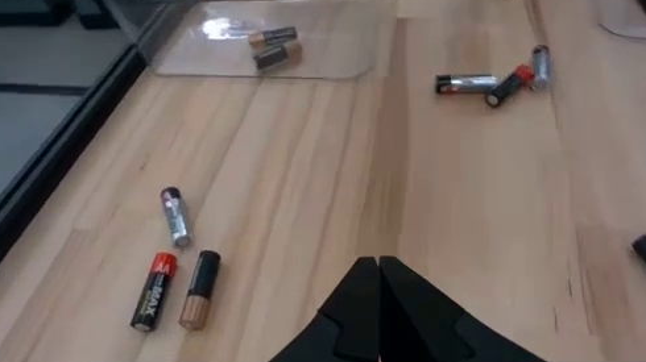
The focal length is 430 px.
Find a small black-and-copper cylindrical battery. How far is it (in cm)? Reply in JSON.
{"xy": [197, 303], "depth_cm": 25.0}
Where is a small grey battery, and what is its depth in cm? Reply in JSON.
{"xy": [170, 195], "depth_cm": 30.3}
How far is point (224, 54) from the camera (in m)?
0.39
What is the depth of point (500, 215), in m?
0.28
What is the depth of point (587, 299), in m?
0.24
